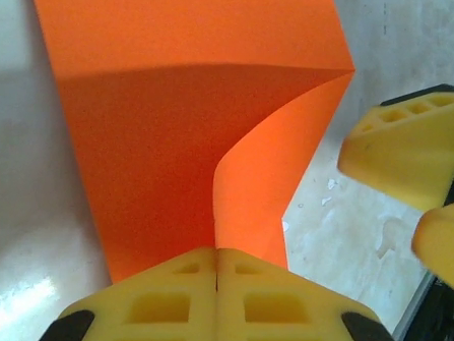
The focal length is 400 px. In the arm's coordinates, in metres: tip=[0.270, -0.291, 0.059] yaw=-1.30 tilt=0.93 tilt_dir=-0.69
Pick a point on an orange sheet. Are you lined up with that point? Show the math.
Orange sheet: at (201, 63)
Where the gripper would land if it went straight down: (116, 237)
Gap right in the picture ~ 0.024 m
Gap up in the picture ~ 0.054 m
Picture right, in the arm's axes = (cos(yaw), sin(yaw)) = (cos(-1.30), sin(-1.30)) = (0.267, -0.964)
Picture up, in the arm's axes = (-sin(yaw), cos(yaw)) = (0.964, 0.267)
Move = gap right * picture right + gap up * picture up = 0.024 * (0.267, -0.964) + 0.054 * (0.964, 0.267) = (0.058, -0.009) m
New position = tip + move = (0.270, -0.291) + (0.058, -0.009) = (0.328, -0.300) m
Distance to move = sqrt(0.058**2 + (-0.009)**2) = 0.059 m
Lined up (within 0.02 m)? 0.059 >= 0.02, so no
